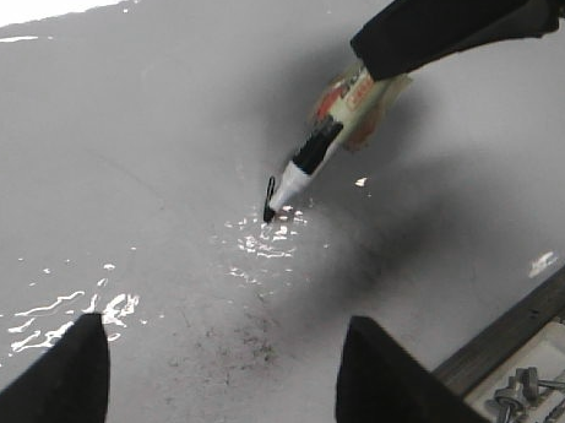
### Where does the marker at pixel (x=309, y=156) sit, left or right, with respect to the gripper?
right

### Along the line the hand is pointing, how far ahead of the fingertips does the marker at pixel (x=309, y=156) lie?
about 16.8 cm

